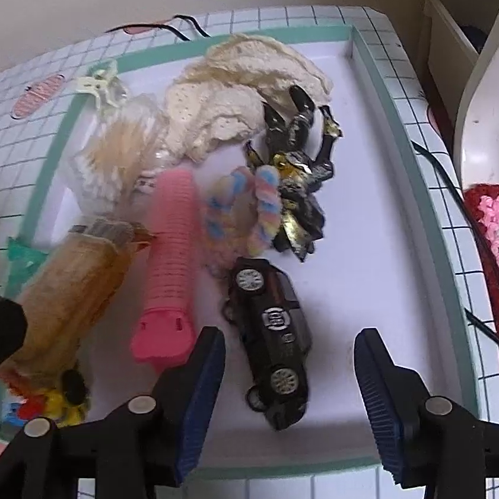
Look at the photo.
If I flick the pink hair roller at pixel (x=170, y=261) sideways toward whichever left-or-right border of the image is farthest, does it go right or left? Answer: right
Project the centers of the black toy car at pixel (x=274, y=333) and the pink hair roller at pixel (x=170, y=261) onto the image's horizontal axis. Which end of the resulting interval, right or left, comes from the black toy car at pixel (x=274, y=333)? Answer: right
